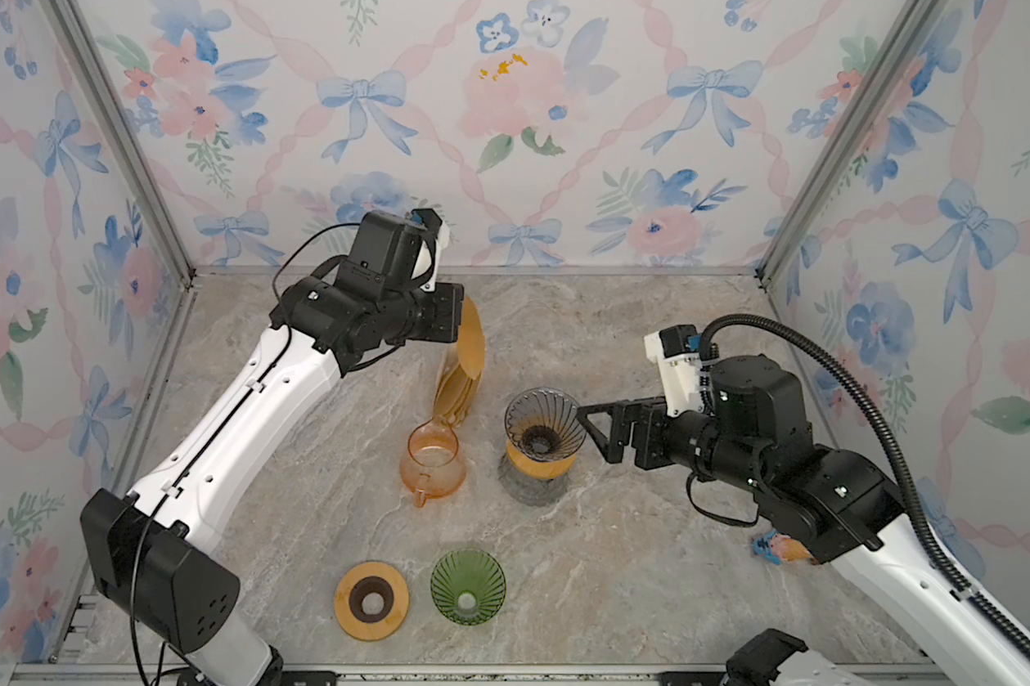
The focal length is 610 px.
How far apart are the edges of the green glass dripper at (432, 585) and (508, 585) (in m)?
0.098
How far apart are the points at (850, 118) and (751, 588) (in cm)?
76.2
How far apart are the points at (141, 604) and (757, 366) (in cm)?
53.9
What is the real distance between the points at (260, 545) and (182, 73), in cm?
73.7
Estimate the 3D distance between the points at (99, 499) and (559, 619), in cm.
62.2
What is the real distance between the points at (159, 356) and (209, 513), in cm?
82.6
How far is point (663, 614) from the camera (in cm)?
83.2
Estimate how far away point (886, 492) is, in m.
0.487
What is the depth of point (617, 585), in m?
0.854
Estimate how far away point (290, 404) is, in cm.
48.6
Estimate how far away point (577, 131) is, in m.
1.058
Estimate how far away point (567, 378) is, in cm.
108.8
